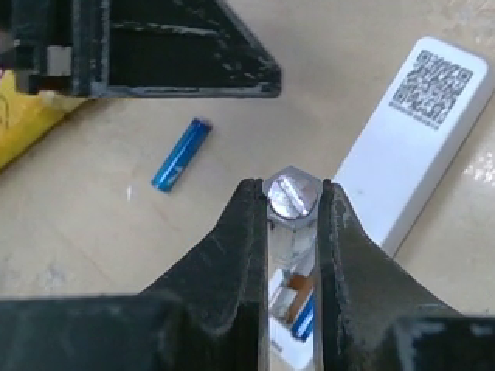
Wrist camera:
Q: The blue battery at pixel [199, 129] is the destination. Which way should the QR label be pushed: left or right?
A: Left.
Q: Estimate the width of the QR label: is it above 2 inches?
A: No.
